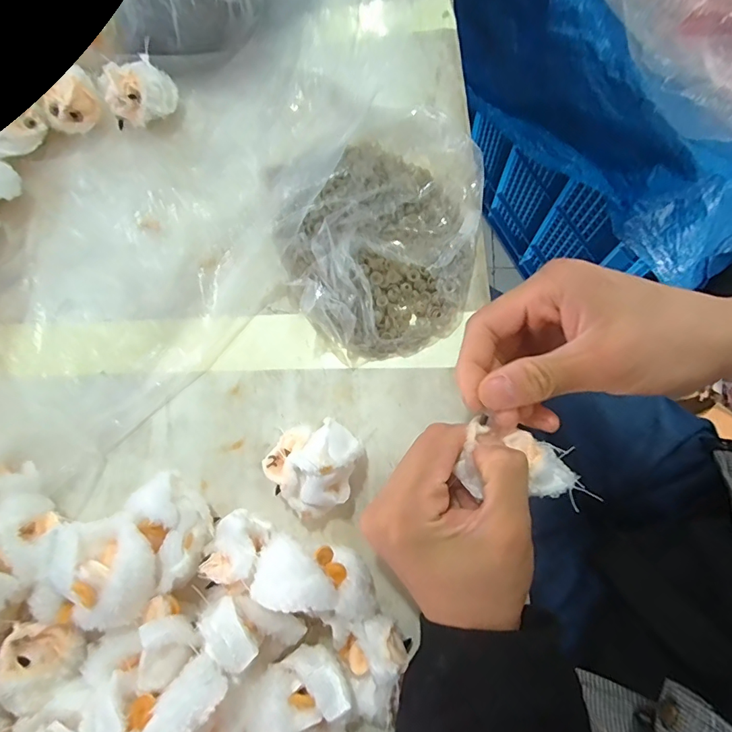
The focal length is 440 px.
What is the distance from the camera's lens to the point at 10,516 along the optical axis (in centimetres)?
26.2

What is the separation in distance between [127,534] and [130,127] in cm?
34.1

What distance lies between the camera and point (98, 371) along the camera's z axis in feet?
1.099

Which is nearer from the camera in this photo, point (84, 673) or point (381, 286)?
point (84, 673)

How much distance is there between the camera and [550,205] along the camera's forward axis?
0.886m

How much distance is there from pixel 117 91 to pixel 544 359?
39.6 centimetres

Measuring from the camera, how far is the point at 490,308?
23.2 centimetres

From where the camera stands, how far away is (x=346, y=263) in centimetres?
31.0

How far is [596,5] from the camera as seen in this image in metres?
0.623

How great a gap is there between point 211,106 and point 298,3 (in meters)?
0.123

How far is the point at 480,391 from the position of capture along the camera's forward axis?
0.746ft

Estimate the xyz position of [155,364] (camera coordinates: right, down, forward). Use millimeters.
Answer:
(-156, -1, 330)

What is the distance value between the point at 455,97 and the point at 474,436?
308 mm

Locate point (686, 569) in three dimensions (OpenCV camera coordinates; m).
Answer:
(0.244, 0.155, 0.338)

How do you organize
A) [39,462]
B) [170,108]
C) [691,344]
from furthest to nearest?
1. [170,108]
2. [39,462]
3. [691,344]

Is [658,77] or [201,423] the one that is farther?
[658,77]

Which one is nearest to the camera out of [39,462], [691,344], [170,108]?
[691,344]

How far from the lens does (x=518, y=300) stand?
8.91 inches

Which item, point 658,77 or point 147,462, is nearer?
point 147,462

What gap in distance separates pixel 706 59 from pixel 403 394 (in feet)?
2.034

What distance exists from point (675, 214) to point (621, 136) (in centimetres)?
14.0

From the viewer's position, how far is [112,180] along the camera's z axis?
369mm

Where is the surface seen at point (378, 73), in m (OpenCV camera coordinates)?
(0.011, -0.260, 0.396)
